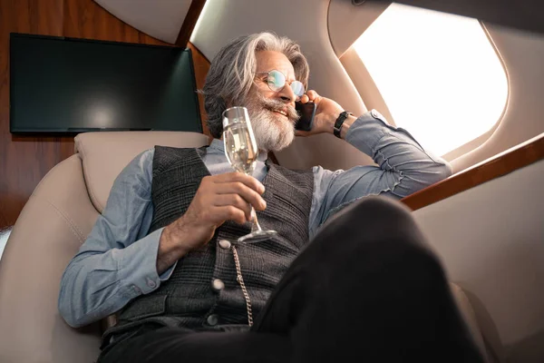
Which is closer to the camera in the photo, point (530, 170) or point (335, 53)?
point (530, 170)

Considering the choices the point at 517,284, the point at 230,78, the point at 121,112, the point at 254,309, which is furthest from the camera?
the point at 121,112

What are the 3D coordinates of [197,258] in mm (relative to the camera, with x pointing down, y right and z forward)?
(178, -174, 1126)

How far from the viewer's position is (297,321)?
551 mm

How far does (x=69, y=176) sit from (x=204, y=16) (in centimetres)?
142

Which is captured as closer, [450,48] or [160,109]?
[450,48]

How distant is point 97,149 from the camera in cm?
160

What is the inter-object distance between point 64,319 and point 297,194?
0.67m

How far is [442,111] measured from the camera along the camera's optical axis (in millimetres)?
1601

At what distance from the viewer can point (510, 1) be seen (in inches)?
46.9

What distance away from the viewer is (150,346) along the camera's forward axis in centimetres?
68

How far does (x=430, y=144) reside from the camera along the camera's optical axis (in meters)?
1.65

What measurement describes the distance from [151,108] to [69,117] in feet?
1.35

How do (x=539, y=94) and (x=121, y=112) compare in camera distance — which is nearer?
(x=539, y=94)

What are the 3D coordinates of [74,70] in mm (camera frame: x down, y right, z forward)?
(-552, -979, 2408)

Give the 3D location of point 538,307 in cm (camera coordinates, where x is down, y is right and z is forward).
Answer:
(21, 44, 81)

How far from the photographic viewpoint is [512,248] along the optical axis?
86cm

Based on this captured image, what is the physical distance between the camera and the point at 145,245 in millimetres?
1093

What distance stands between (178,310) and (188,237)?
0.16 meters

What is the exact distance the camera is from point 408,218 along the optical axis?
21.8 inches

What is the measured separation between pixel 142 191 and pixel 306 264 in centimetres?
86

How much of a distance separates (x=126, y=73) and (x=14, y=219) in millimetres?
914

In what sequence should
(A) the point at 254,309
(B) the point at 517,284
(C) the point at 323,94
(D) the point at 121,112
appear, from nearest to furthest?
(B) the point at 517,284 → (A) the point at 254,309 → (C) the point at 323,94 → (D) the point at 121,112
